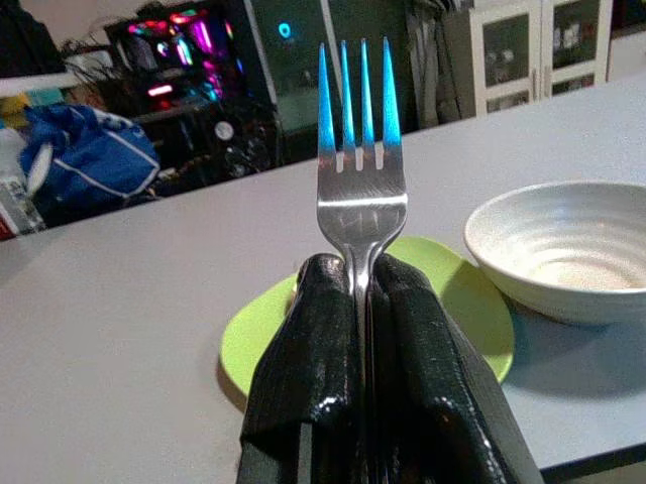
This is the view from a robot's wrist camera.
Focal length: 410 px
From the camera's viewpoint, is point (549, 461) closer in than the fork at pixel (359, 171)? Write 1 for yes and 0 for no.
0
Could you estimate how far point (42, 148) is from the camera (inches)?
Point (42, 148) appears at a camera distance of 35.1 in.
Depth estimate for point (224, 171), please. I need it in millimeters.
The z-distance from the camera to point (224, 171) is 1026 mm.
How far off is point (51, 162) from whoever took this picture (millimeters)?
The depth of point (51, 162) is 891 mm.
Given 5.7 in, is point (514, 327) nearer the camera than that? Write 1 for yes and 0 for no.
0
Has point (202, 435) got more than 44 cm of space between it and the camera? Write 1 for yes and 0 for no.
0
